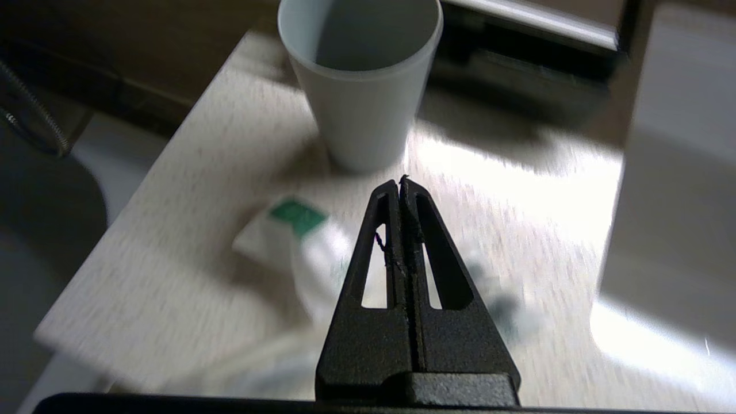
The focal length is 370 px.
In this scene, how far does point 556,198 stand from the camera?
0.255 meters

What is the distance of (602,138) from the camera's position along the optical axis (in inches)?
10.52

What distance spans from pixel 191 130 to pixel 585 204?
0.947 feet

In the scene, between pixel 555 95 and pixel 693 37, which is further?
pixel 693 37

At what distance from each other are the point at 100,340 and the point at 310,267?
0.145 meters

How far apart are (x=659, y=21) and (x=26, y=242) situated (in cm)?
82.8

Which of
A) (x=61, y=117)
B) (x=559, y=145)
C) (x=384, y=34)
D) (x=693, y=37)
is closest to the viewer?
(x=384, y=34)

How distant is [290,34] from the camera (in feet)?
0.596

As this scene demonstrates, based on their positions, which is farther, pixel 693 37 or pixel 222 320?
pixel 693 37

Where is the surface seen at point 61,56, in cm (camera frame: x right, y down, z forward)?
(-52.0, -26.4, 62.8)

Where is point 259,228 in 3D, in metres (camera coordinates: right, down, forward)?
(-0.063, 0.009, 0.217)

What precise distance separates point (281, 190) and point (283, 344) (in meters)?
0.104

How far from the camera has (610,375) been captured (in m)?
0.217

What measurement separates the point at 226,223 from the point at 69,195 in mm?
472

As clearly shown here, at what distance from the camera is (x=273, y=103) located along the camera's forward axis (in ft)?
0.946

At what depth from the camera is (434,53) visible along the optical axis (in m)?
0.254

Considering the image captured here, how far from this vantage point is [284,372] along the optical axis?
0.213 metres

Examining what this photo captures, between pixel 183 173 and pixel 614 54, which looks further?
pixel 183 173

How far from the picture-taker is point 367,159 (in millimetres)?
244

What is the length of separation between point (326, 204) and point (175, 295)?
11.4 centimetres

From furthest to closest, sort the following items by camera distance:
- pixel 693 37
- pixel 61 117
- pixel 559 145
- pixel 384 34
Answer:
pixel 61 117 → pixel 693 37 → pixel 559 145 → pixel 384 34

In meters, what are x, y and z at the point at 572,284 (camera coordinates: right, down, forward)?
(0.128, 0.046, 0.236)

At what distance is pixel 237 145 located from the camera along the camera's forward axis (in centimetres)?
27.8
